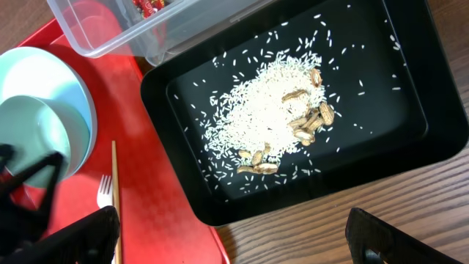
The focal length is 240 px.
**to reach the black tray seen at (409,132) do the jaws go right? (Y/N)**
Y

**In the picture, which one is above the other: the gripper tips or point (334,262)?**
the gripper tips

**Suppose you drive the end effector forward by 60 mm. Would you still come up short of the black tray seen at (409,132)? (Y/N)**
Y

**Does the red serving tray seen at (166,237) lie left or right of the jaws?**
left

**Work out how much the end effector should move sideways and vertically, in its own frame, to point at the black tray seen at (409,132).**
right: 180 mm and down: 29 mm

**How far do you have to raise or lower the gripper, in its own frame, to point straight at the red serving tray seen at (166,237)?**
down: 200 mm

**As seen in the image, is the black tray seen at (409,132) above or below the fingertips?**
above

